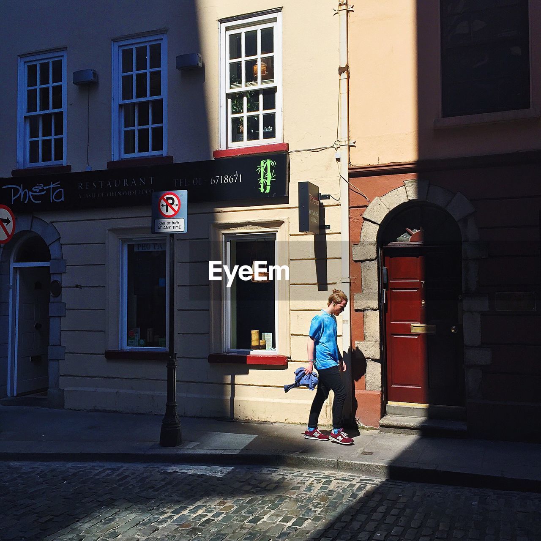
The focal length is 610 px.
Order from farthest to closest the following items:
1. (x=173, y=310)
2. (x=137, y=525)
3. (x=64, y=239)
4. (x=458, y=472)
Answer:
(x=64, y=239) > (x=173, y=310) > (x=458, y=472) > (x=137, y=525)

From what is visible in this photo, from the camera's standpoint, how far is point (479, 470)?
6.53 metres

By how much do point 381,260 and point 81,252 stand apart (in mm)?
5163

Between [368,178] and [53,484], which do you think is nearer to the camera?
[53,484]

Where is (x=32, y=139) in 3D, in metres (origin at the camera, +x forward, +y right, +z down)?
(11.09, -4.36, -2.40)

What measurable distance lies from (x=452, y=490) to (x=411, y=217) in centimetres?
396

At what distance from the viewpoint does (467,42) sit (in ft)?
27.8

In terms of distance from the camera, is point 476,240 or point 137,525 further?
point 476,240

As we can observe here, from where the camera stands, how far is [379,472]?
678cm

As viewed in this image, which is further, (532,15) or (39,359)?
(39,359)

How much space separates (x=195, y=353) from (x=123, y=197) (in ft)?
9.41

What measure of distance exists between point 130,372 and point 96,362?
679 millimetres

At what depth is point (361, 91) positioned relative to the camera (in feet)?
29.1

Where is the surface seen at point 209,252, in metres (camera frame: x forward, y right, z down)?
(9.69, -0.98, -0.29)

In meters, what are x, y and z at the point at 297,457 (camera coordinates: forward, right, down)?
(7.19, 0.32, 2.21)

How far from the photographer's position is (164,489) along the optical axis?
6.28 m

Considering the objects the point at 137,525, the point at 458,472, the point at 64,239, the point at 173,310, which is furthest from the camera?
the point at 64,239

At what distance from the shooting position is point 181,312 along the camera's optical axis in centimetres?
982

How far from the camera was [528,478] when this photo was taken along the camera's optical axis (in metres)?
6.25

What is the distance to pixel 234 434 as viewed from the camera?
836cm

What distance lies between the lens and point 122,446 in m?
7.79

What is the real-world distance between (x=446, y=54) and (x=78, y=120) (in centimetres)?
621

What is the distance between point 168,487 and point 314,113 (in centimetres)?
567
